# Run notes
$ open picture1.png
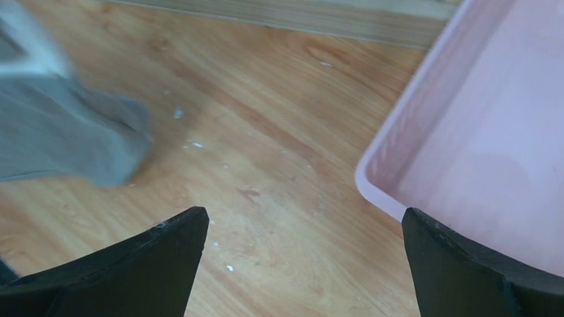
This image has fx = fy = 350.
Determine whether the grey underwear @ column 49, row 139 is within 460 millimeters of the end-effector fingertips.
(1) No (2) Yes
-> (2)
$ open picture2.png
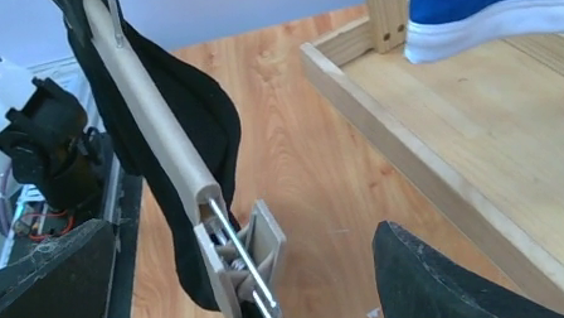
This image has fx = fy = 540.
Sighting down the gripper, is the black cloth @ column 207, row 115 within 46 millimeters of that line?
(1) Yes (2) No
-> (2)
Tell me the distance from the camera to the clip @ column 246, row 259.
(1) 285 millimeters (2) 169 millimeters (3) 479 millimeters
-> (2)
